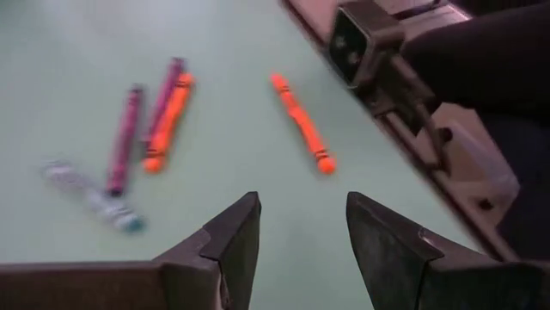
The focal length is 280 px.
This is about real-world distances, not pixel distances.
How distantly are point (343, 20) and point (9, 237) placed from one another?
0.782 feet

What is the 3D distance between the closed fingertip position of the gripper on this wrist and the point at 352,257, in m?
0.061

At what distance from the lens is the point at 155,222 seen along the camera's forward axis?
159 mm

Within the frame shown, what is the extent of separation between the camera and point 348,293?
0.459ft

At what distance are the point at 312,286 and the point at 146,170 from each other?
121 millimetres

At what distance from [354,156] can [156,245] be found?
130mm

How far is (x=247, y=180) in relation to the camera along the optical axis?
173 millimetres

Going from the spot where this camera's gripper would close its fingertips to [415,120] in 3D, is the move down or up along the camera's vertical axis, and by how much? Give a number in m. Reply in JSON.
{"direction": "up", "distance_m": 0.043}

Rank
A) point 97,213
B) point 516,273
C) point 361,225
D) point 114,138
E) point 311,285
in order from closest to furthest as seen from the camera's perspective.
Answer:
point 516,273, point 361,225, point 311,285, point 97,213, point 114,138

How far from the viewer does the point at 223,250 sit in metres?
0.063

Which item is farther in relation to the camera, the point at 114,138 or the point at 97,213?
the point at 114,138

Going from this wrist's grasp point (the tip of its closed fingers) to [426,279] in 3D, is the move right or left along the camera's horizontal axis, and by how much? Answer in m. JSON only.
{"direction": "right", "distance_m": 0.021}

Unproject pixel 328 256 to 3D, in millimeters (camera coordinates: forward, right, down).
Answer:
(149, 28, 53)

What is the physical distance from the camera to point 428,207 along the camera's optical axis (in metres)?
0.163

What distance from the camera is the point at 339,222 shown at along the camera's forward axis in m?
0.159

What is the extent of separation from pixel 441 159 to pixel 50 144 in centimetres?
26.0

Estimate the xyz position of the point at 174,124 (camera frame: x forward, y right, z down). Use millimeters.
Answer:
(192, -72, -23)

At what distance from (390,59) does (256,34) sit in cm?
12.5

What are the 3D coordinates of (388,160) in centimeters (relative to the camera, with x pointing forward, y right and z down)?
(18.0, 7.2, 0.2)

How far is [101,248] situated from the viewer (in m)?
0.152

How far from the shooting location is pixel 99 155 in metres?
0.183

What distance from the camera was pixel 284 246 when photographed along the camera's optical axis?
0.152m

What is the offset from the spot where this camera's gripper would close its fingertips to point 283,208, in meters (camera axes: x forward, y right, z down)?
(0.054, -0.007, 0.011)

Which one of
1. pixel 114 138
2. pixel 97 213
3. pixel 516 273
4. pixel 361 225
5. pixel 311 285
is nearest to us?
pixel 516 273

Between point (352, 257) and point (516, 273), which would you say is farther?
point (352, 257)
